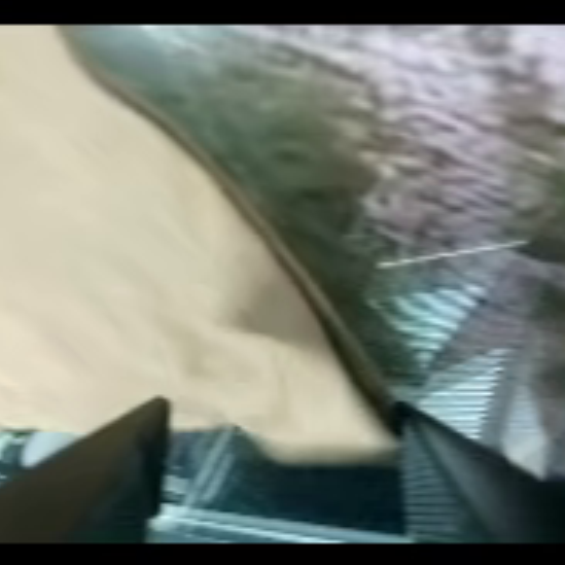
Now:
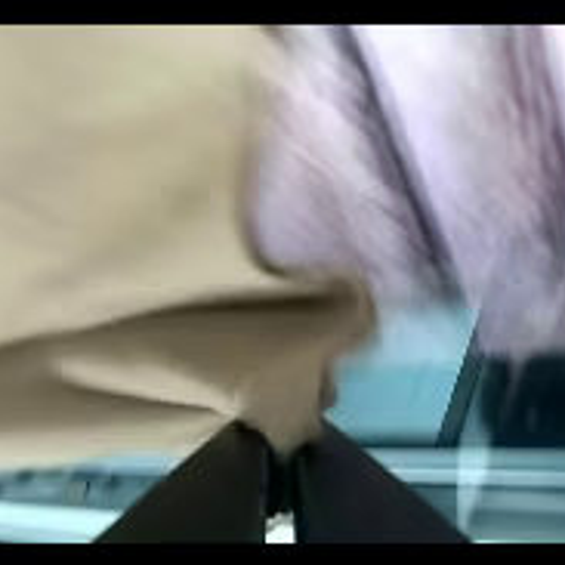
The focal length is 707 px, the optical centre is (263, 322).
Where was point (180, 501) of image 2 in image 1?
on the gripper
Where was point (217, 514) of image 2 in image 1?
on the gripper
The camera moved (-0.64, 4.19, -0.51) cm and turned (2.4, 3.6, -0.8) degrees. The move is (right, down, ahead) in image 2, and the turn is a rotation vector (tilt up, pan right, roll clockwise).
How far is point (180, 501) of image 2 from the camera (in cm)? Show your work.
Match in image 1: it moves with the camera, so can't triangulate
Estimated depth ≈ 13.0 cm
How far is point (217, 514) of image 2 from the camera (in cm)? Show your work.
Match in image 1: it moves with the camera, so can't triangulate
Estimated depth ≈ 12.7 cm
